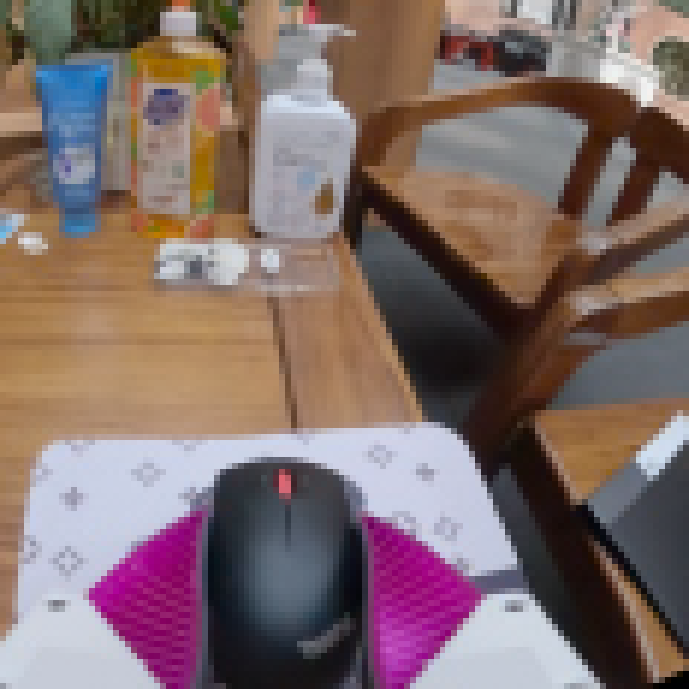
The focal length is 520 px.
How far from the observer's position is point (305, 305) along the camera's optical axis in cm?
40.3

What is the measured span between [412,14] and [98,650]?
1.599 metres

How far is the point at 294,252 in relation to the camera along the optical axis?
452 mm

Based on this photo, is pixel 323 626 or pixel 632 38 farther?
pixel 632 38

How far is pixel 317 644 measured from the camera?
0.396 ft

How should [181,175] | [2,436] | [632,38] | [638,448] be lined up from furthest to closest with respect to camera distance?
[632,38] → [638,448] → [181,175] → [2,436]

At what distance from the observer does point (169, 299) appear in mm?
381

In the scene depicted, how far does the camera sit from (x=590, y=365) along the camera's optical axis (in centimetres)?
142.0

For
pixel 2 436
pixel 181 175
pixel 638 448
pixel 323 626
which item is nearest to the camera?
pixel 323 626

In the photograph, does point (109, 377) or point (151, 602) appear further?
point (109, 377)

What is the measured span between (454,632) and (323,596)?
4.3 cm

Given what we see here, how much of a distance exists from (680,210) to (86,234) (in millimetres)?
904

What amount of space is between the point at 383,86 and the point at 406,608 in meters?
1.576

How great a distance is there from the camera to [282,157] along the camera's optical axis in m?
0.422

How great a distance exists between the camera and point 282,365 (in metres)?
0.350

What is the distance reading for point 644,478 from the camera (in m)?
0.522

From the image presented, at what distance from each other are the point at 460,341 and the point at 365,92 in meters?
0.795

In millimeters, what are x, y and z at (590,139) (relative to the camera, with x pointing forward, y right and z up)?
(1130, 637, 501)

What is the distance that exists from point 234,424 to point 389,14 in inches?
55.97

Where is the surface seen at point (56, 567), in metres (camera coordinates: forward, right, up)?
(0.203, -0.133, -0.109)

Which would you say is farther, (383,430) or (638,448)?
(638,448)

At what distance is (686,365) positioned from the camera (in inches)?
60.75

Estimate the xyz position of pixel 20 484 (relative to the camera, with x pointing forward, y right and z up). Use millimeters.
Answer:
(234, -172, -78)
